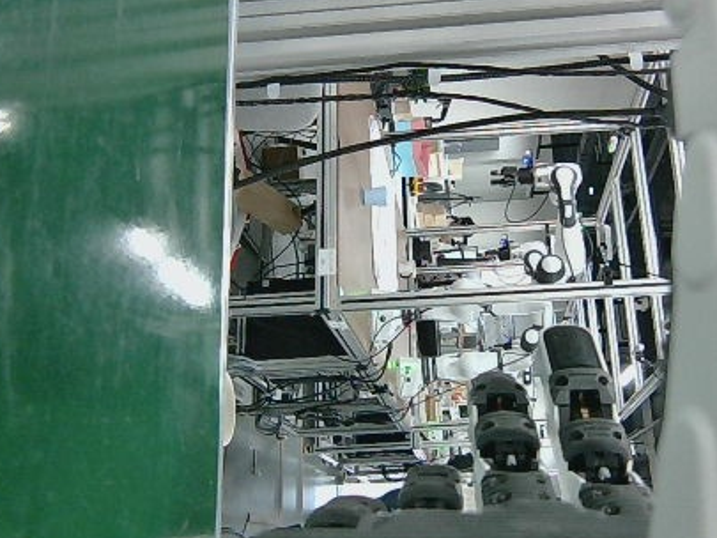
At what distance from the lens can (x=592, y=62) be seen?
65.0 centimetres

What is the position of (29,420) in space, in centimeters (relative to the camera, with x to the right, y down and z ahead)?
(-7.6, 3.5, 19.6)

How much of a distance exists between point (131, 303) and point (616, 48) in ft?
1.295

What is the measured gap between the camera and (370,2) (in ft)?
1.728

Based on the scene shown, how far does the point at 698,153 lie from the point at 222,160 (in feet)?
0.960

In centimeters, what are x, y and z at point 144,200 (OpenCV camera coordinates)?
(-7.0, -2.2, 27.8)

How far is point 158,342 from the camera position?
0.280 metres

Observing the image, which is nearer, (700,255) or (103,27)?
(700,255)

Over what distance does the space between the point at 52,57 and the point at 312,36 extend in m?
0.333

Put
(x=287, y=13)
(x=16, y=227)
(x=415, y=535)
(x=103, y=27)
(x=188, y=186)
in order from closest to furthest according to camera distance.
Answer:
(x=415, y=535)
(x=16, y=227)
(x=103, y=27)
(x=188, y=186)
(x=287, y=13)

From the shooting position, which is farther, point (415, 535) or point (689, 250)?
point (415, 535)

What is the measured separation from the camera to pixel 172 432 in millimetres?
287

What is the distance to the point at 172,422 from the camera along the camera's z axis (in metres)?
0.287

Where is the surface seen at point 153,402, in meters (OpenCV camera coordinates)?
(-0.066, 0.043, 0.271)

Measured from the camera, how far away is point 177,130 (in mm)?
315

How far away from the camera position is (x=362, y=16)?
0.524 metres

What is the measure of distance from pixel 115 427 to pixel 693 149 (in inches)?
7.44

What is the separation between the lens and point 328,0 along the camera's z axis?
0.531 meters

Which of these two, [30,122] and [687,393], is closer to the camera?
[687,393]

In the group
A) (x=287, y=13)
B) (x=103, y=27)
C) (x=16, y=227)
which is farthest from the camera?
(x=287, y=13)

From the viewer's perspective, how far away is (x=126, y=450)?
24.9 centimetres

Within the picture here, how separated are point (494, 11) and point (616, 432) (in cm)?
34.8
